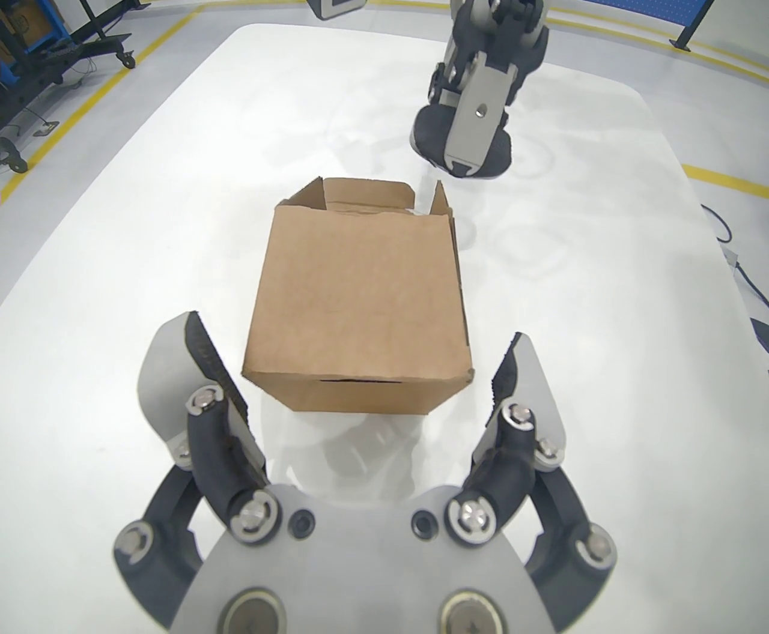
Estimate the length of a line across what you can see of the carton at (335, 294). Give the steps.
Actual size: about 7.8 cm
Endpoints: (257, 292), (463, 299)
Size in pixels = sqrt((463 - 257)^2 + (299 - 292)^2) = 206 px
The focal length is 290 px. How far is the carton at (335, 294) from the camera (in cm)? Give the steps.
Depth = focal length * actual size / size in pixels = 290 * 7.8 / 206 = 11.0 cm
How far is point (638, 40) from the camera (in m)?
1.840
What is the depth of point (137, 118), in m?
1.358
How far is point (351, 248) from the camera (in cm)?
11.6
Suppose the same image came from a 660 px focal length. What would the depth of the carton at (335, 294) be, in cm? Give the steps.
Depth = focal length * actual size / size in pixels = 660 * 7.8 / 206 = 25.0 cm
